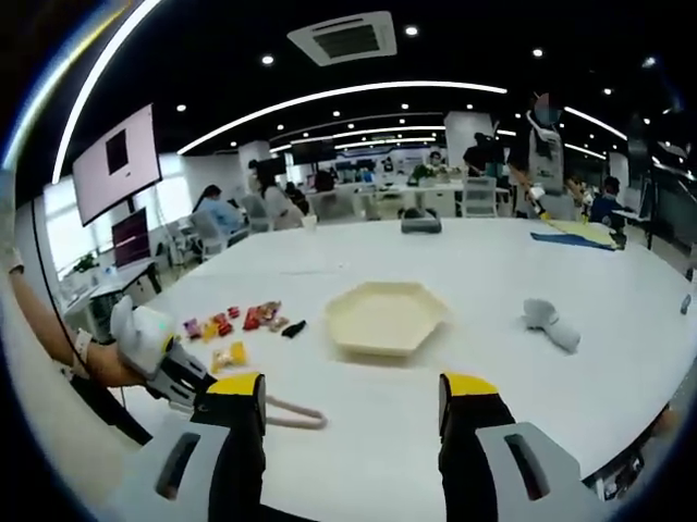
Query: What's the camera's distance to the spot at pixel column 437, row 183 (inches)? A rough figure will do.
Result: 124
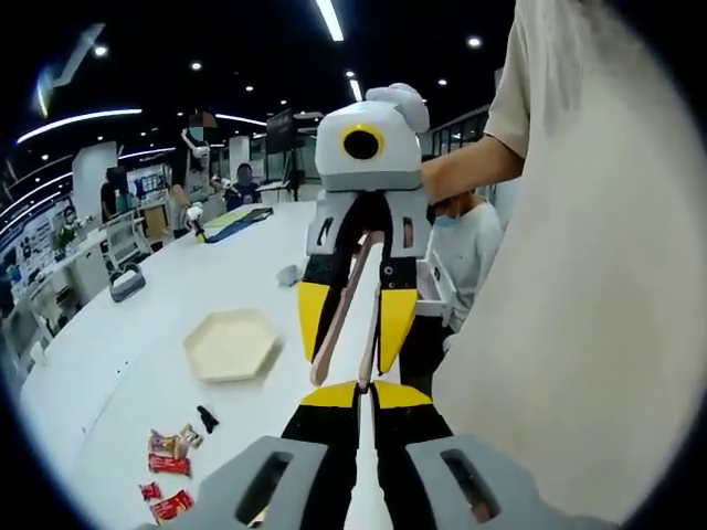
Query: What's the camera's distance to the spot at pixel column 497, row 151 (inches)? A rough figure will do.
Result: 10
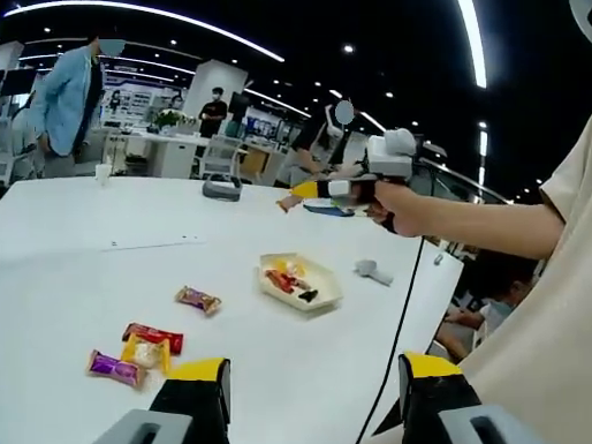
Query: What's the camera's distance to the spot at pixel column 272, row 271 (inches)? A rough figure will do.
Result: 22
